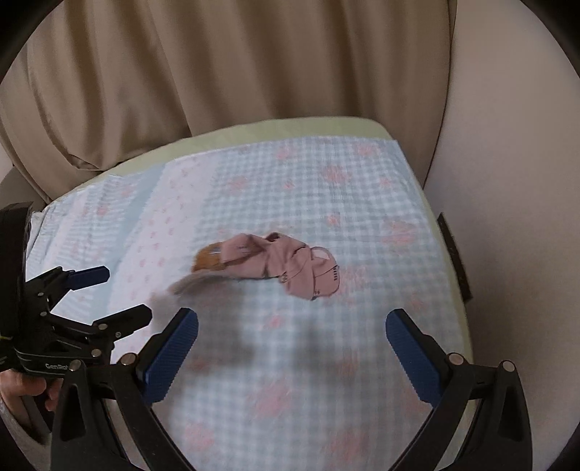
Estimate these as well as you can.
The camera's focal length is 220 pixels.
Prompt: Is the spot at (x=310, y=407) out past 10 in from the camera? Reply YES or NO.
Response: NO

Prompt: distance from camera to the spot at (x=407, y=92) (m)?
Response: Estimated at 0.362 m.

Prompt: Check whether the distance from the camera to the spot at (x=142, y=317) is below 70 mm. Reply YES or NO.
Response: NO

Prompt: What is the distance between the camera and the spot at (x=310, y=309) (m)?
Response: About 0.214 m.

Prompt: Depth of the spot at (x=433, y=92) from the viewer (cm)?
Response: About 32.0 cm from the camera.

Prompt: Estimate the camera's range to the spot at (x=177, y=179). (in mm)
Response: Approximately 373 mm.

